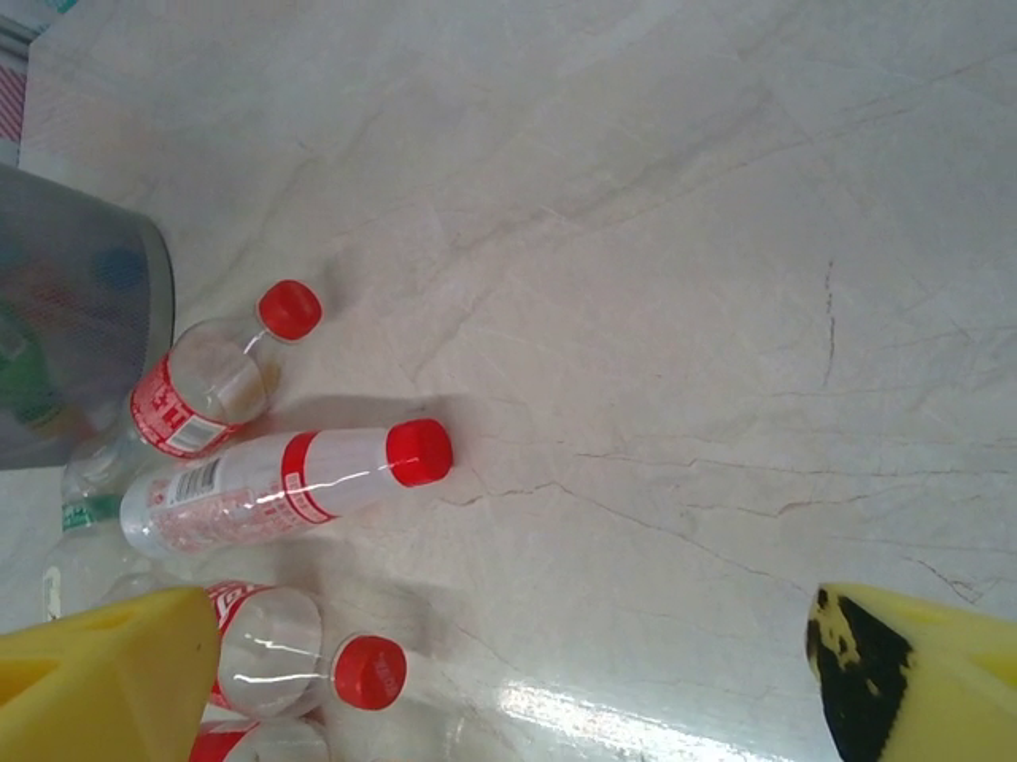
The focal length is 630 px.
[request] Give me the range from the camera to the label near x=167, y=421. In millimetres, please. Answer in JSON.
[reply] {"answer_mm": 351}
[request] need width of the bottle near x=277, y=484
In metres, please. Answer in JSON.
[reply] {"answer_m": 0.049}
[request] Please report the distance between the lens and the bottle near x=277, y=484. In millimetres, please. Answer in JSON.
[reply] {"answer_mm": 301}
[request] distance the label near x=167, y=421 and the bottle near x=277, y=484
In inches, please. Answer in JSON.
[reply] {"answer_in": 3.9}
